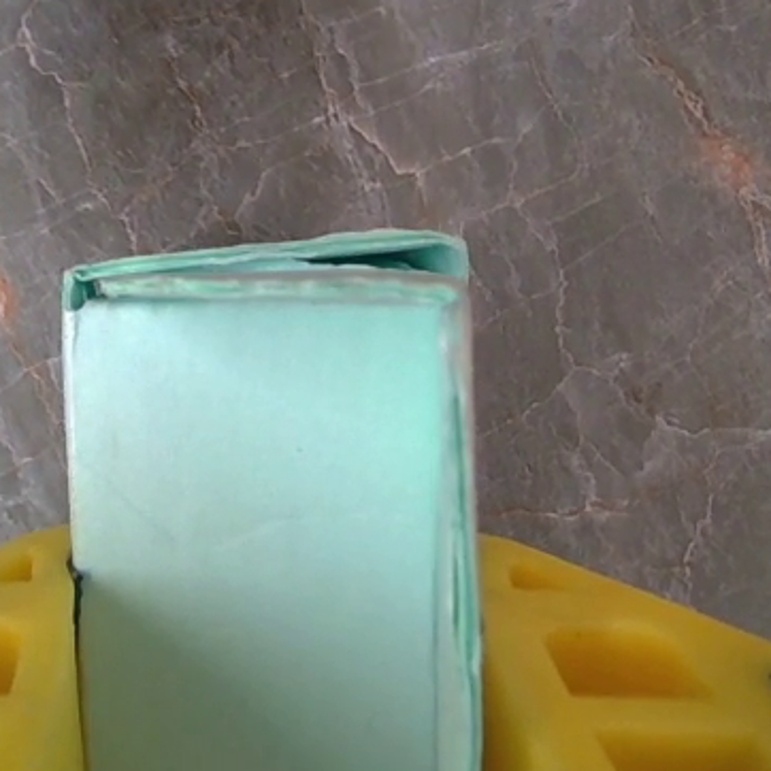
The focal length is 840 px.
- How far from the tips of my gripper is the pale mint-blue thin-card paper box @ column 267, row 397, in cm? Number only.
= 3.0
